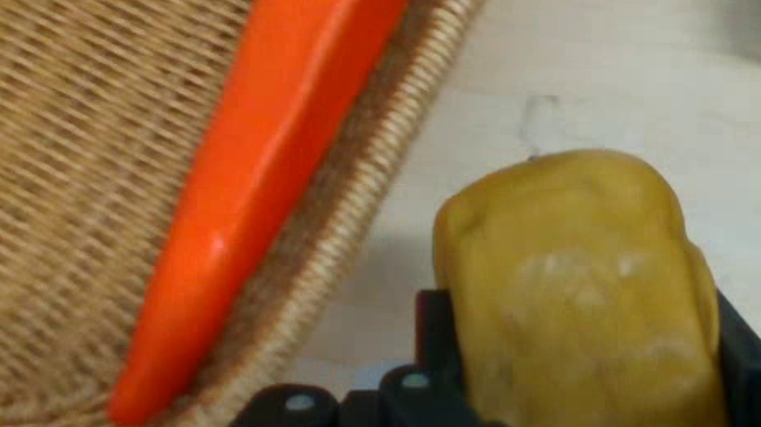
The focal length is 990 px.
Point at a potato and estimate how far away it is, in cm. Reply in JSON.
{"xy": [589, 319], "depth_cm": 16.6}
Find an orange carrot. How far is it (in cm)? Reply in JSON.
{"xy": [267, 145], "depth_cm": 29.4}
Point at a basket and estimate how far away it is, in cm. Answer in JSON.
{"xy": [12, 96], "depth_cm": 34.2}
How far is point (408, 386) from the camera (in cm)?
14.2
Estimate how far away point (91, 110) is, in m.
0.336
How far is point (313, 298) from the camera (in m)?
0.242
